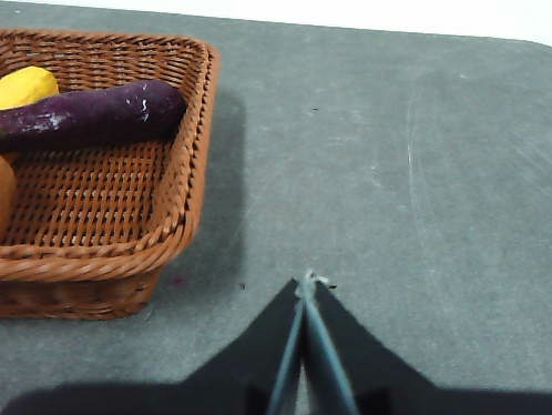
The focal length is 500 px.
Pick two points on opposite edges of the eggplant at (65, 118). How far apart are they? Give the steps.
Physical size ≈ 3.6 cm
Edges: (62, 93), (70, 149)
Apparent size = √((70 - 62)² + (149 - 93)²) = 57 px
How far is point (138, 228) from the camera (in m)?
0.311
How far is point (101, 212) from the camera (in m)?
0.317
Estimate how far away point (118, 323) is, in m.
0.257
